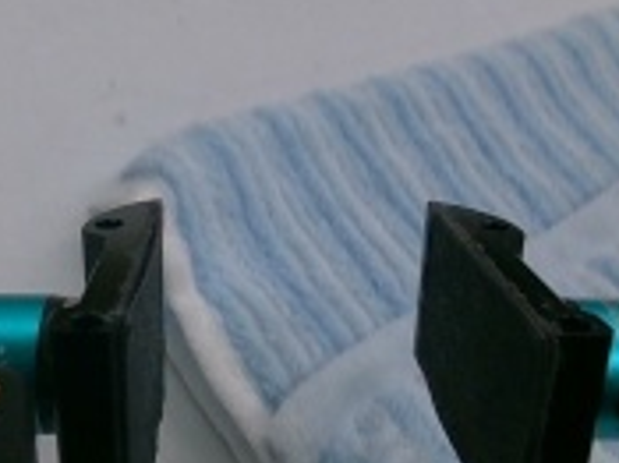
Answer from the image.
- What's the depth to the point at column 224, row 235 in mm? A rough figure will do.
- It's roughly 169 mm from the lens.
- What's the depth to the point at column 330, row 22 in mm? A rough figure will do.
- It's roughly 241 mm from the lens.
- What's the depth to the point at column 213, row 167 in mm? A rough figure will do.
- It's roughly 176 mm from the lens.
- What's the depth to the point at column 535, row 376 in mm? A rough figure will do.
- It's roughly 77 mm from the lens.
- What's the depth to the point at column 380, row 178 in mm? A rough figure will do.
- It's roughly 196 mm from the lens.
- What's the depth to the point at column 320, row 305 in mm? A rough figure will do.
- It's roughly 165 mm from the lens.
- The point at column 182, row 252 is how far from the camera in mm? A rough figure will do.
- I'd say 160 mm.
